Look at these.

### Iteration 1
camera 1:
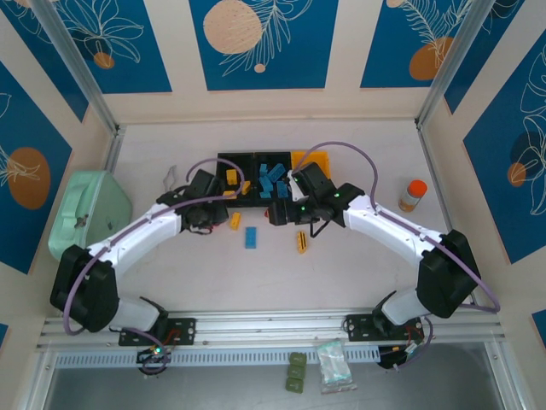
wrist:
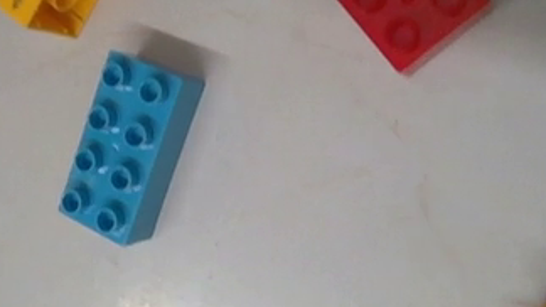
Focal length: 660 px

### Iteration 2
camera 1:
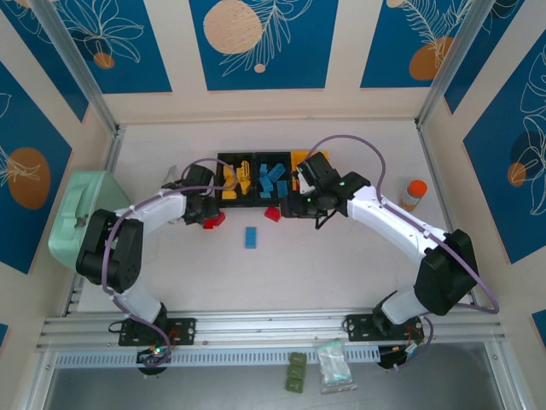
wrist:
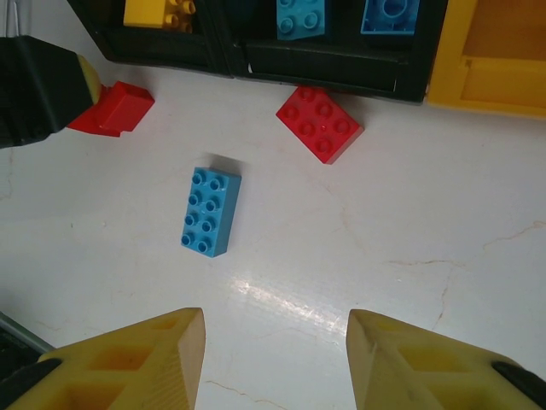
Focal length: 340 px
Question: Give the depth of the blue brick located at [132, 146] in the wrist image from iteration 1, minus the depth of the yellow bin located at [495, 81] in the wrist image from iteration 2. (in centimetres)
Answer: 7.5 centimeters

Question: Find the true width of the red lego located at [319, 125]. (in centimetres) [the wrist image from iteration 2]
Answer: 3.1 centimeters

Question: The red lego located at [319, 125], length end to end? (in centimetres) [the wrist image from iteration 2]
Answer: 5.0 centimeters

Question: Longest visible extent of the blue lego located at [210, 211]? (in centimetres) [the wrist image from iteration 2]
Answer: 6.5 centimeters

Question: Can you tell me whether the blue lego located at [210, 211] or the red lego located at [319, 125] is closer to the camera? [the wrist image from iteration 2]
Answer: The red lego

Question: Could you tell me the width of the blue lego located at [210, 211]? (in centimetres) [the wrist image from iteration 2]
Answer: 3.6 centimeters

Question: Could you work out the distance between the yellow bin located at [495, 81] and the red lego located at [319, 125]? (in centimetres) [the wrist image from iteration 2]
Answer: 9.4 centimeters

